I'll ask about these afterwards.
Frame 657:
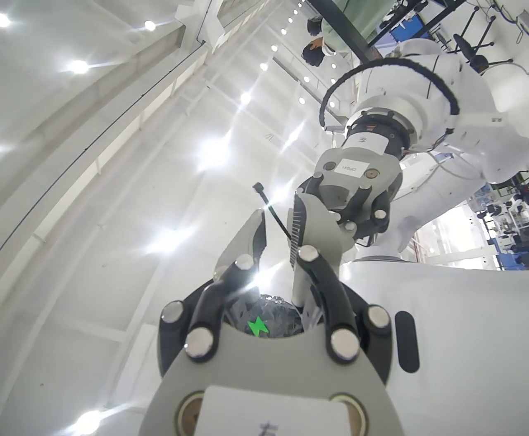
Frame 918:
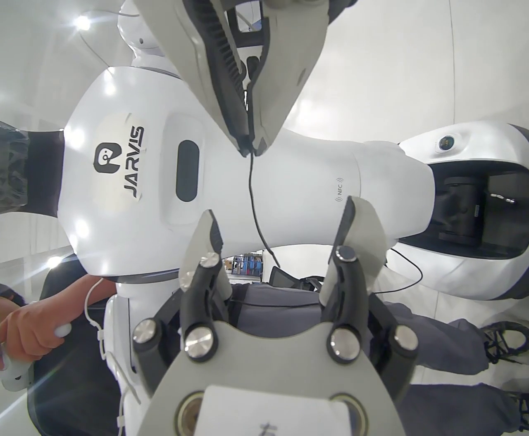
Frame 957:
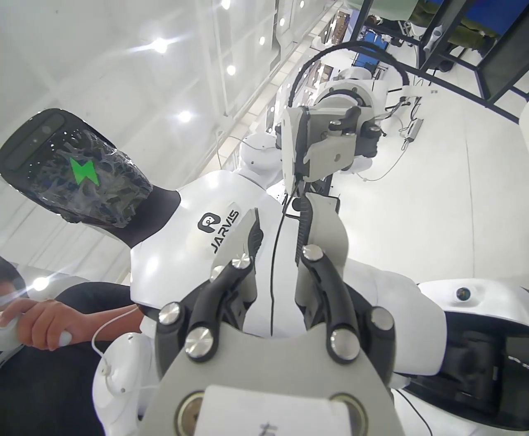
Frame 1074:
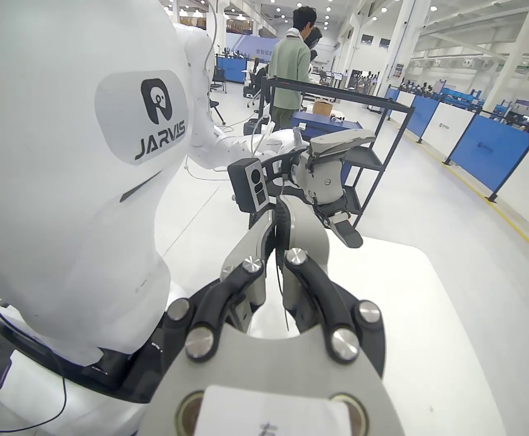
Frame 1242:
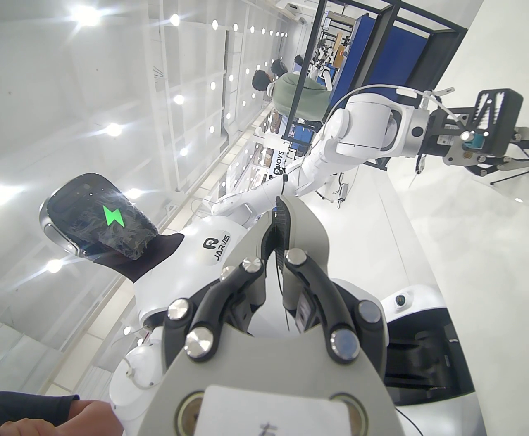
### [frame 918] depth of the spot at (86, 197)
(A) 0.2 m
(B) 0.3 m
(A)

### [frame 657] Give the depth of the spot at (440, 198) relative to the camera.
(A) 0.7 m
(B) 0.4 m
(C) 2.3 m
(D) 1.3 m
(B)

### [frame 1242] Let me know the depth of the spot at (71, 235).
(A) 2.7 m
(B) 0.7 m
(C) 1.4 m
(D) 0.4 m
(D)

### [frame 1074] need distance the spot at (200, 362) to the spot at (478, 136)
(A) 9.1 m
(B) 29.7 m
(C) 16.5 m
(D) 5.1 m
(D)

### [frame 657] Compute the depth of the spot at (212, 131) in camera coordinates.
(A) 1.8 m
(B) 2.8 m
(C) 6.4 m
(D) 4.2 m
(D)

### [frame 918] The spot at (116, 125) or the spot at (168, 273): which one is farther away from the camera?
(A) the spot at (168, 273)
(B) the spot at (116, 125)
(A)

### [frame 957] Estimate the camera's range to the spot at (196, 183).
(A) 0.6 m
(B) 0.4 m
(B)

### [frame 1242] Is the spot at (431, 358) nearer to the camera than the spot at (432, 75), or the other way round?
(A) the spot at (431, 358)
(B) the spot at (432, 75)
(A)

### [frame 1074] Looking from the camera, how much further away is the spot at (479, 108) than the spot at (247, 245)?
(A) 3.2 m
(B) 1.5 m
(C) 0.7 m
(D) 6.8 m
(A)

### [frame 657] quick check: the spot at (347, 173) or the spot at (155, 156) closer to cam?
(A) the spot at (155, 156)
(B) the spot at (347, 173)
(B)

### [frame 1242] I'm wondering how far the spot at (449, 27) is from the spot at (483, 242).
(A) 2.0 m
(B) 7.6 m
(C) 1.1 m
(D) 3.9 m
(C)

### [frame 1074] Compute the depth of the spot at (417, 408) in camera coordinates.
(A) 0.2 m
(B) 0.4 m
(B)

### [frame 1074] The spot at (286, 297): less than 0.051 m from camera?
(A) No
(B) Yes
(A)

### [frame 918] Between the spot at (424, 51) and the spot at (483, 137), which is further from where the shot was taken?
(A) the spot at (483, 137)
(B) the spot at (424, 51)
(B)

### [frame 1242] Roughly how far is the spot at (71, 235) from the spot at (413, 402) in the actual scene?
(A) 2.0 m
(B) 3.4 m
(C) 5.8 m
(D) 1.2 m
(D)

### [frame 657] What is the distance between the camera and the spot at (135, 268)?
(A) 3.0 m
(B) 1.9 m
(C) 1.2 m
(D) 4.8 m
(A)

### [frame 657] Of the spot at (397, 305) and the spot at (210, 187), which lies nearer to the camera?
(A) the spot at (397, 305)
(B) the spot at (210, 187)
(A)

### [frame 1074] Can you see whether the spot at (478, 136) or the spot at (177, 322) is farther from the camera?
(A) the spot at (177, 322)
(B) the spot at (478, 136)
(B)

